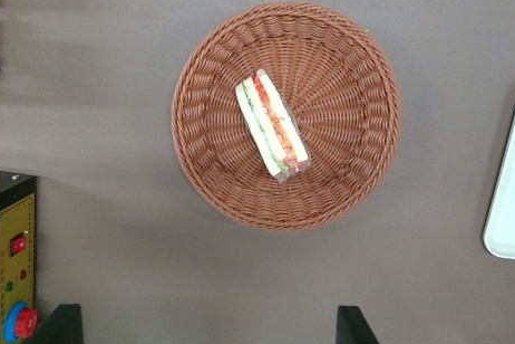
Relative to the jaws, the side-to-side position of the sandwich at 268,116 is 4.2 cm right.
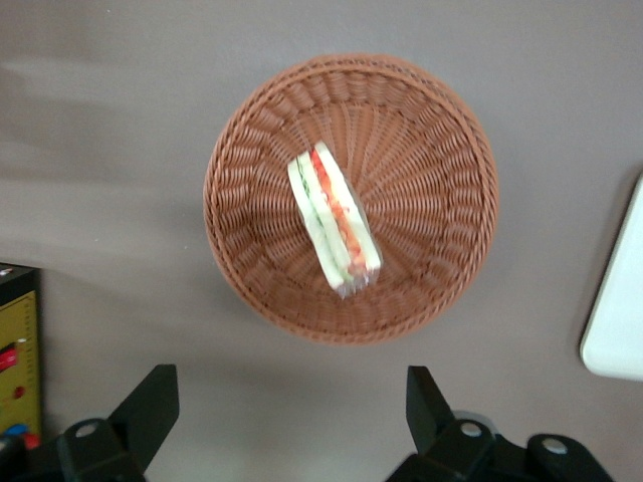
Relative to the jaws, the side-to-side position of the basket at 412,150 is 10.7 cm right.
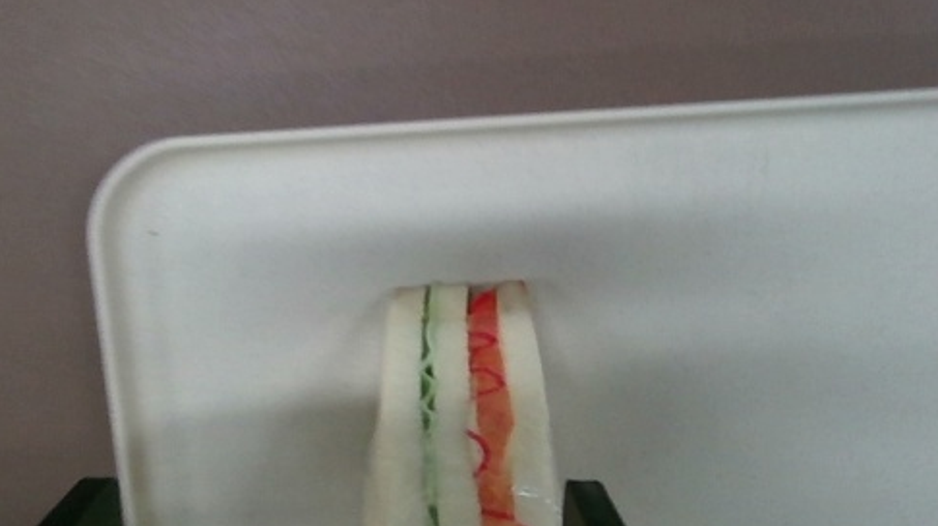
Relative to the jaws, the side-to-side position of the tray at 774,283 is 14.5 cm right.
